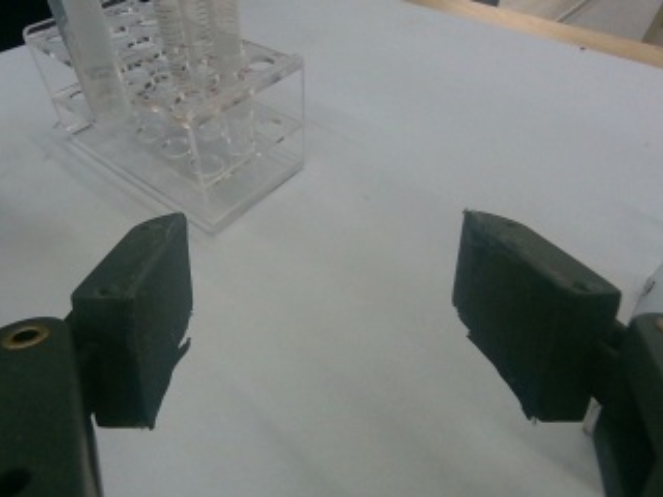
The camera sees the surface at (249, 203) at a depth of 10.4 in.
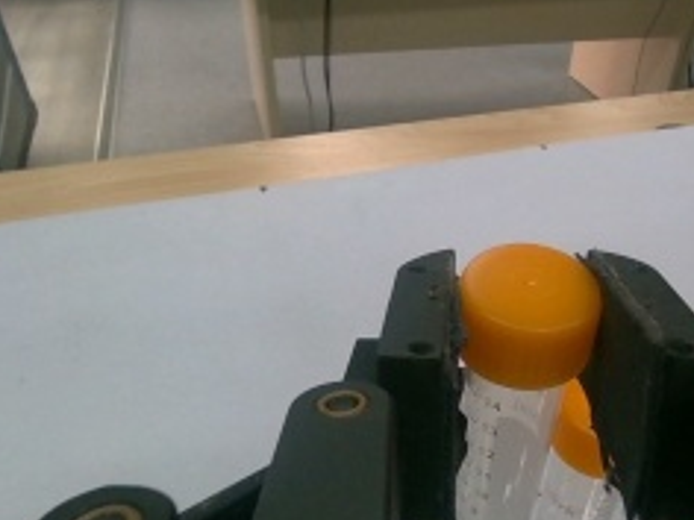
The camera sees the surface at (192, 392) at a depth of 11.2 in.
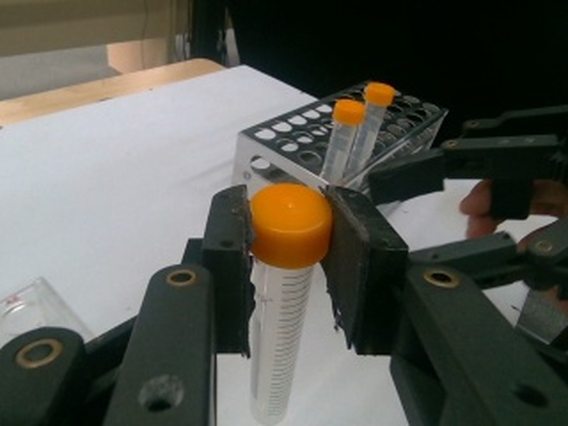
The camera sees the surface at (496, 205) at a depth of 8.9 in.
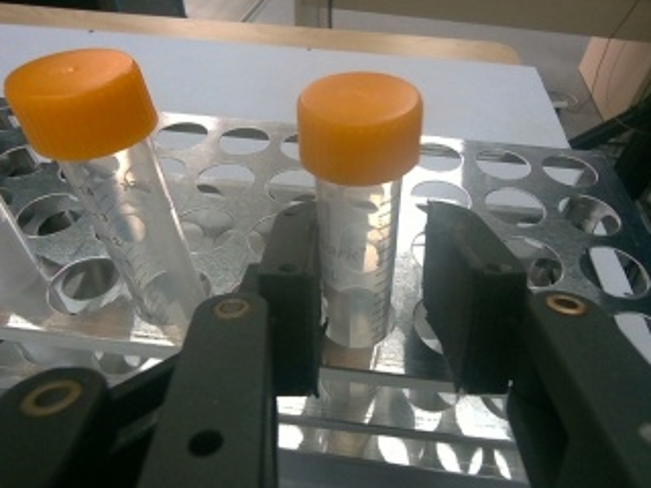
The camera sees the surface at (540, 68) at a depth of 77.2 in.
